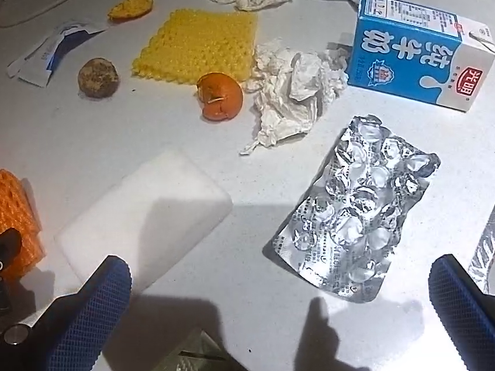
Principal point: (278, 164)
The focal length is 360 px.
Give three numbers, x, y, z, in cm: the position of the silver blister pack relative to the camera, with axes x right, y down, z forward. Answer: (4.9, 3.1, 22.1)
